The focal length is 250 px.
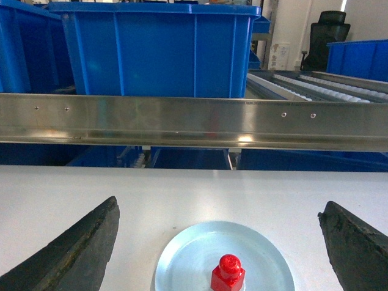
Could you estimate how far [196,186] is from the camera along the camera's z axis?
1.680 feet

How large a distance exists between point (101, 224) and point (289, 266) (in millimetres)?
330

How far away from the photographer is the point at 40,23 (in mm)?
512

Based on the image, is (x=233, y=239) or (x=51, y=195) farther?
(x=51, y=195)

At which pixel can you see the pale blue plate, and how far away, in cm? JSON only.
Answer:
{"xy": [188, 256], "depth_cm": 36.4}

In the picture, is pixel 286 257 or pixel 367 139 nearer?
pixel 286 257

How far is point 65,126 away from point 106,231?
0.453m

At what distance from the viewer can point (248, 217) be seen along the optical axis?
436 mm

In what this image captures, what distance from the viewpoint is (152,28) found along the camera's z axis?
0.414 meters

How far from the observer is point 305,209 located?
0.455 meters

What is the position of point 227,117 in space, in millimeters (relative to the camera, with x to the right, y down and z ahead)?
(65, -53, 463)

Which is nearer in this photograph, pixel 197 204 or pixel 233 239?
pixel 233 239

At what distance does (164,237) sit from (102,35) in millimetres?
355

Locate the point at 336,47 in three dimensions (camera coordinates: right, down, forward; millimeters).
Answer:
(665, -457, 1130)

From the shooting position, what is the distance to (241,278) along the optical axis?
0.989 feet

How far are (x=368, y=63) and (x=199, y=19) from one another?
0.937m

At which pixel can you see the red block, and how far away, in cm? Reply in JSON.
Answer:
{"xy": [228, 275], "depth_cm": 28.9}

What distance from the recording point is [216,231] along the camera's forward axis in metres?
0.399

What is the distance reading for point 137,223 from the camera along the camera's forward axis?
424mm
